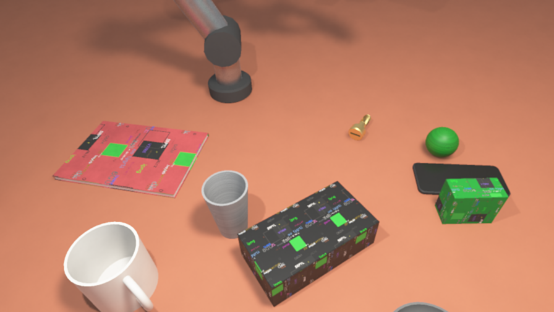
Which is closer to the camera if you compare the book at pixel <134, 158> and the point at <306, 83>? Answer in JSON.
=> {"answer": "book at pixel <134, 158>"}
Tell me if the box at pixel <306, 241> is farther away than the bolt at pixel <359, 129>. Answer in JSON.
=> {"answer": false}
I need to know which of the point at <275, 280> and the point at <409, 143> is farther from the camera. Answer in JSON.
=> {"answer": "point at <409, 143>"}
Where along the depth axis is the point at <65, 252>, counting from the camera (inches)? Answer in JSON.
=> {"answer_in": 20.9}
